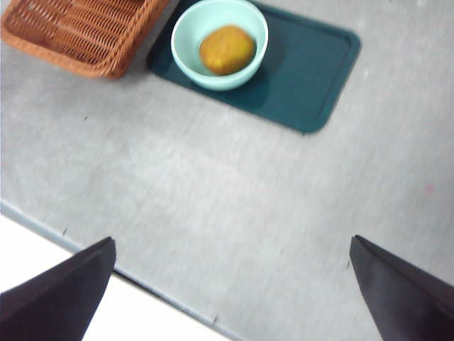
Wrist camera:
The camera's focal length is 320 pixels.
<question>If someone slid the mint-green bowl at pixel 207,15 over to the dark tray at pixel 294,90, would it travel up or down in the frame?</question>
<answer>down</answer>
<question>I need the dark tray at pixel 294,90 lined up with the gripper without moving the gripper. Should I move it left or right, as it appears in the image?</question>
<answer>left</answer>
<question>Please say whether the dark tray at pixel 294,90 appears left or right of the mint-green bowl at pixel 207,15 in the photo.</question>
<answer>right</answer>
